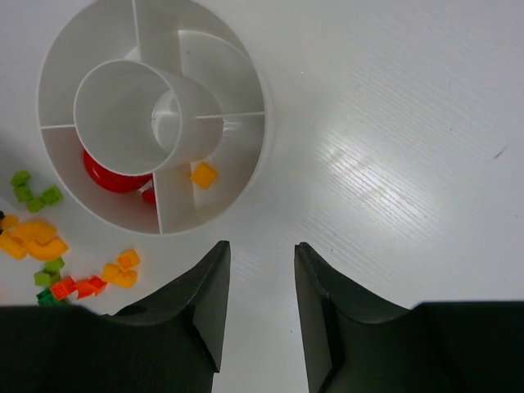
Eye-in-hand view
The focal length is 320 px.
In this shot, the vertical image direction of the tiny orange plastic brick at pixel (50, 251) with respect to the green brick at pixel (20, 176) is down.
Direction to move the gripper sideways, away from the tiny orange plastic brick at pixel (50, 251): right.
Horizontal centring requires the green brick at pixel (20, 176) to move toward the right.
